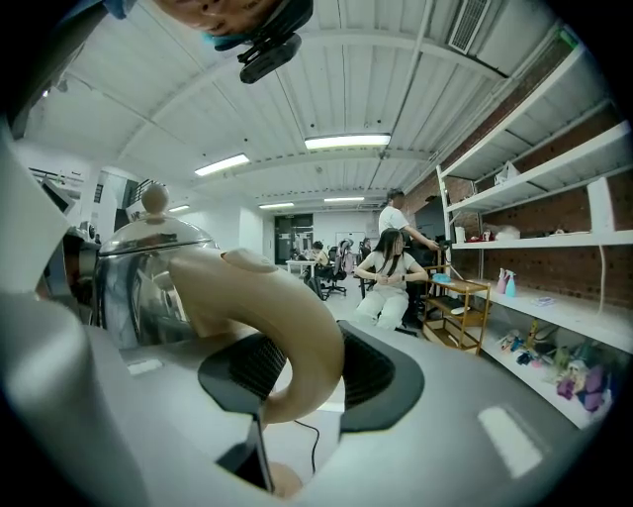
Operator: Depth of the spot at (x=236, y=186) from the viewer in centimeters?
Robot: ~372 cm.
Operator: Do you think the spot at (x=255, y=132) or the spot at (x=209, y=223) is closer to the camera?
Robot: The spot at (x=255, y=132).
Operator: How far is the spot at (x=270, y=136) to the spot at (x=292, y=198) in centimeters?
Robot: ~251 cm.
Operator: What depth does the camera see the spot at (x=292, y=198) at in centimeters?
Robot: ~451 cm.
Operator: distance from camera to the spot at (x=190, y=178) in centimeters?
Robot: ~290 cm.
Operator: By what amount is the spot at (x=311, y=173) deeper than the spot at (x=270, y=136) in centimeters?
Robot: ~131 cm.
